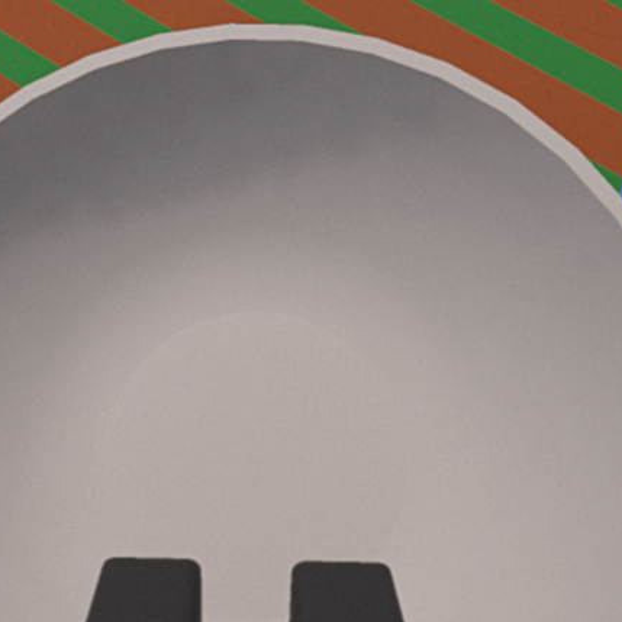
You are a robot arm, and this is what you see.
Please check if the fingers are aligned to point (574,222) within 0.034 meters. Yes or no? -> no
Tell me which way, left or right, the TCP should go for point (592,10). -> right
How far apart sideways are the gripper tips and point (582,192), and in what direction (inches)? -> 2.2 inches to the right
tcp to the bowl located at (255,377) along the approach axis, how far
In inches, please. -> around 2.8 inches
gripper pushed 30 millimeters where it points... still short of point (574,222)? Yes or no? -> yes
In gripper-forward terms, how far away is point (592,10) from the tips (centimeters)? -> around 11.4 centimeters
